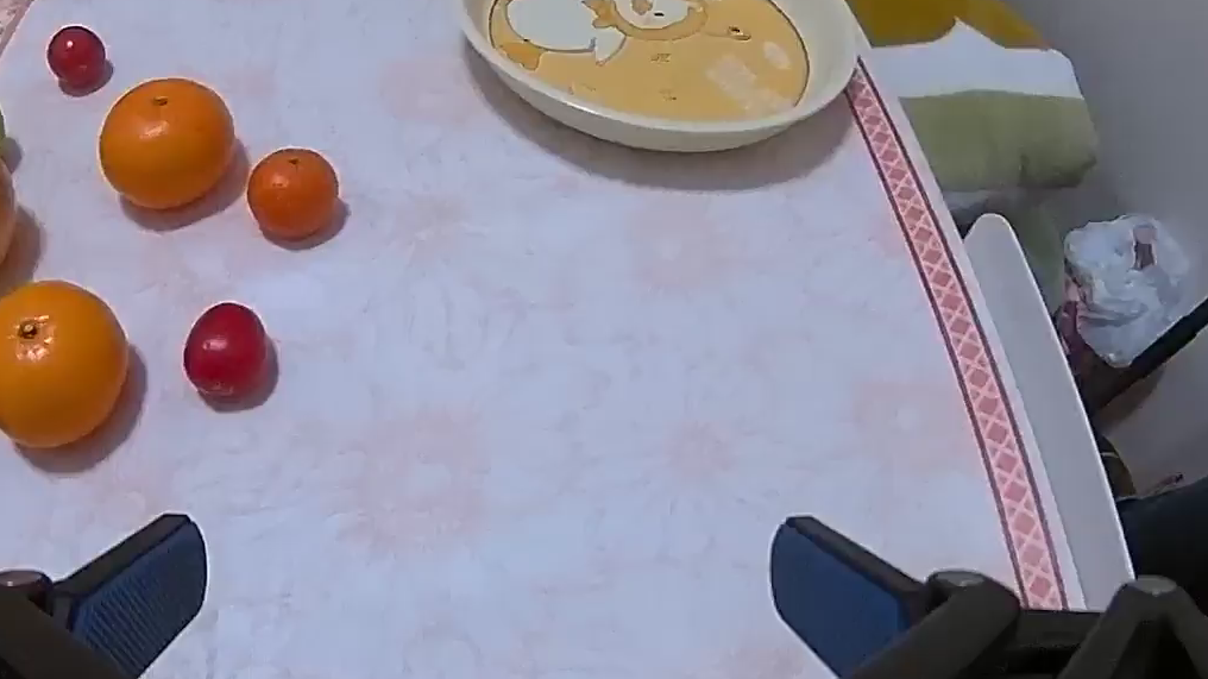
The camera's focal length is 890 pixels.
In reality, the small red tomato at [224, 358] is 1.2 inches wide.
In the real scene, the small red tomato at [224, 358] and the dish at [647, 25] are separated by 10.7 inches, point to point.
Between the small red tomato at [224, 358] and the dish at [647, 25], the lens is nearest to the small red tomato.
